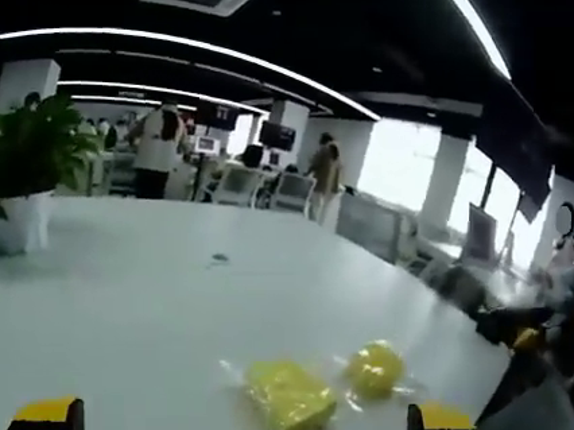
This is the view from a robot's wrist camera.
Operator: When you look at this picture and think about how far things are from the camera, which would you say is nearer, the surface at (192, 183) or the surface at (412, 93)?
Robot: surface at (192, 183)
Operator: How far does the surface at (62, 409) lie from the point of view of this shot, in cm?
Robot: 5.9
Operator: Checking: how far is the surface at (61, 380) from my camera right now, in cm?
Robot: 18.4
Operator: I need to know if the surface at (152, 224) is closer than 120 cm to the camera.
Robot: yes
Operator: Roughly how far is the surface at (50, 330) from the surface at (61, 380) in the actual scene, in cm?
Robot: 9.0
Operator: Distance of the surface at (50, 330) from the lens, in cm?
Robot: 24.1
Operator: Checking: how far is the surface at (214, 220) from my camera right now, in cm?
Robot: 93.5
